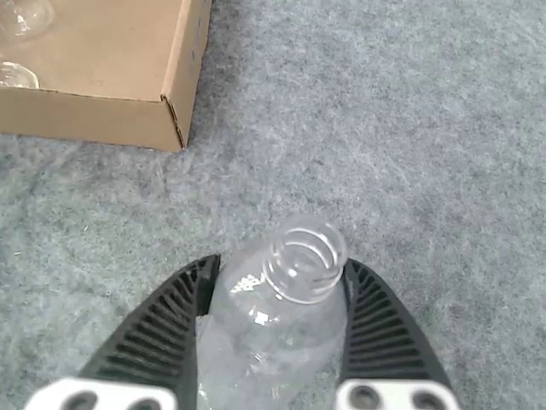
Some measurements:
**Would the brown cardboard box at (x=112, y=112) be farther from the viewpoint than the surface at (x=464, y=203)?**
no

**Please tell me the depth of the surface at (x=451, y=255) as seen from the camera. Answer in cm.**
~21.0 cm

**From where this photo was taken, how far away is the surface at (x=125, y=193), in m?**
~0.208 m

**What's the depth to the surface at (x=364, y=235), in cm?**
~21.0 cm

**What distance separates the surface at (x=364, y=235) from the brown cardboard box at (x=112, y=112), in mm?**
~142 mm

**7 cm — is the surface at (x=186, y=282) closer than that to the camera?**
no

